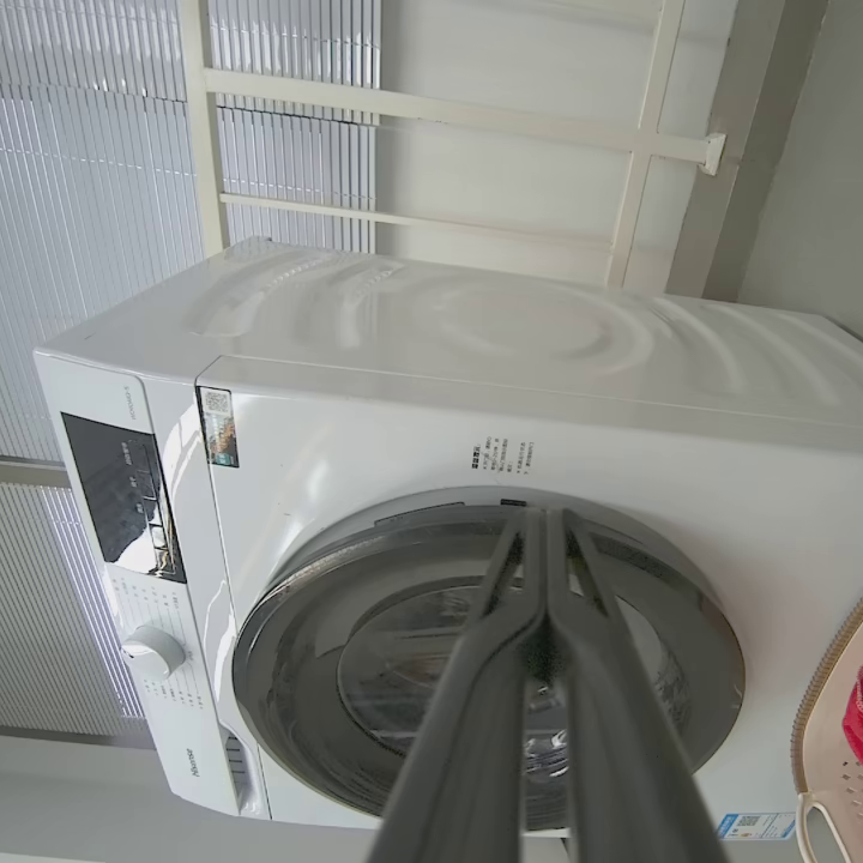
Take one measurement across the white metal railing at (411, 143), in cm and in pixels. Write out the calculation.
Real size ≈ 98.6 cm
Edge pixels: (191, 143), (723, 143)
Apparent size = 723 − 191 = 532 px
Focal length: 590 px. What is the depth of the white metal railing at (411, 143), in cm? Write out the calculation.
Distance = focal length × real size ÷ apparent size = 590 × 98.6 ÷ 532 = 109.3 cm
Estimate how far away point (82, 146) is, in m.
1.164
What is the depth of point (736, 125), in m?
1.067
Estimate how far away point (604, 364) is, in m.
0.542
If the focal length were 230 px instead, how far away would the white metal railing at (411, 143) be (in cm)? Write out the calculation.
Distance = focal length × real size ÷ apparent size = 230 × 98.6 ÷ 532 = 42.6 cm
